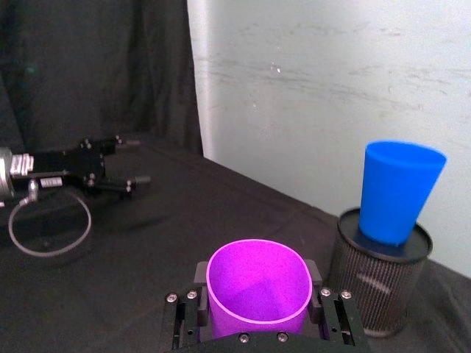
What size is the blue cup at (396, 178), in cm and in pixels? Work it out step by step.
Actual span ≈ 9.7 cm
Edges: (374, 239), (410, 143)
Span in the image = √((410 - 374)² + (239 - 143)²) = 103 px
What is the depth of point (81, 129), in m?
0.812
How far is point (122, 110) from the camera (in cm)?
86.9
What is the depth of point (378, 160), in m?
0.236
